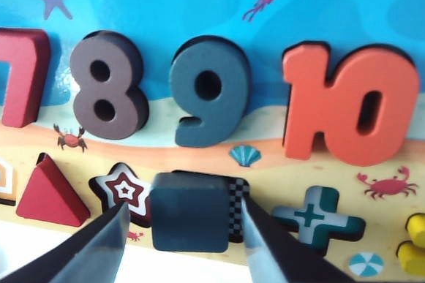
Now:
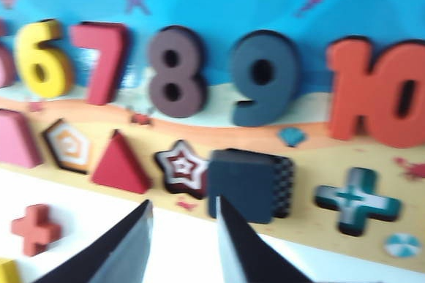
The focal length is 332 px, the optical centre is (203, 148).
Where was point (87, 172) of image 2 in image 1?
[14, 202]
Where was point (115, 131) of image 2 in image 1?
[43, 155]
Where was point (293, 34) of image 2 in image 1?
[242, 40]
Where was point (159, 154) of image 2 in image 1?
[96, 179]
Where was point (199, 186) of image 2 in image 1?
[144, 212]
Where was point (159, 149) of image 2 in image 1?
[96, 174]
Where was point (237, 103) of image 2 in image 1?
[182, 120]
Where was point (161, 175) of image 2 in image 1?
[100, 202]
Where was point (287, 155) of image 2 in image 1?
[240, 175]
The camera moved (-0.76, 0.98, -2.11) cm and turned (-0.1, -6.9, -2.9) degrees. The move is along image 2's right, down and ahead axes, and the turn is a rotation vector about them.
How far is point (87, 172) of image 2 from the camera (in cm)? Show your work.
Same point in image 1: (14, 202)
Lens distortion: small
With the camera's turn undone = (14, 202) rotated by (0.1, 6.9, 2.9) degrees = (62, 190)
Parallax in x = 62 - 87 = -25 px
Pixels from centre = 62 - 203 = -141 px
Depth = (focal length * move right - pixels from centre * move ahead) / parallax = (332 * (-0.76) - (-141) * (-2.11)) / (-25) = (-252.32 - 297.51) / (-25) = -549.83 / (-25) = 22.0 cm
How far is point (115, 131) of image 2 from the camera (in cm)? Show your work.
Same point in image 1: (43, 155)
Lens distortion: small
With the camera's turn undone = (43, 155) rotated by (0.1, 6.9, 2.9) degrees = (90, 147)
Parallax in x = 90 - 115 = -25 px
Pixels from centre = 90 - 203 = -113 px
Depth = (focal length * move right - pixels from centre * move ahead) / parallax = (332 * (-0.76) - (-113) * (-2.11)) / (-25) = (-252.32 - 238.43) / (-25) = -490.75 / (-25) = 19.6 cm
